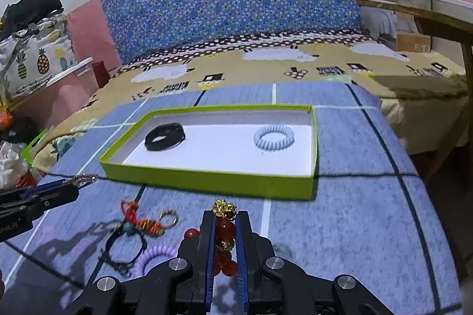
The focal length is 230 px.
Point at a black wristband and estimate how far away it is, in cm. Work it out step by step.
Location: (173, 132)
Opposite edges: (144, 143), (183, 130)
Span in the image = sqrt((183 - 144)^2 + (143 - 130)^2) = 41 px
Physical span ≈ 6.6 cm
Distance = focal length * physical span / span in the image = 230 * 6.6 / 41 = 37.0 cm
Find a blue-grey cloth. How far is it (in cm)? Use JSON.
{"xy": [370, 224], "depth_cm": 18.1}
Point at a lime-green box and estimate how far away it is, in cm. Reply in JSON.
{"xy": [217, 157], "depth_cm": 30.8}
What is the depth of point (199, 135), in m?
0.36
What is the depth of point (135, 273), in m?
0.18
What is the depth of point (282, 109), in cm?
33.2
